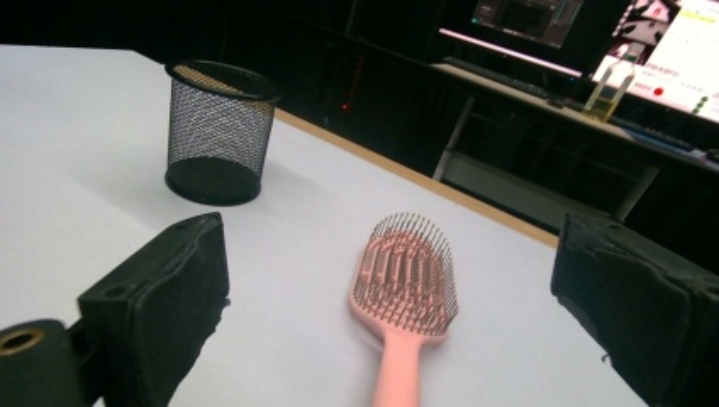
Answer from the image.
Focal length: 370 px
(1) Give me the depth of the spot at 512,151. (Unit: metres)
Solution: ~1.690 metres.
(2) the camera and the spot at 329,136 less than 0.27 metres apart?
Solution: No.
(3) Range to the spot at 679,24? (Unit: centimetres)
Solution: ~124.7 centimetres.
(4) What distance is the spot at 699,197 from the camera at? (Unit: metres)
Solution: ~1.691 metres.
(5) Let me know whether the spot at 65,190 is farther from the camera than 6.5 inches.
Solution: Yes.
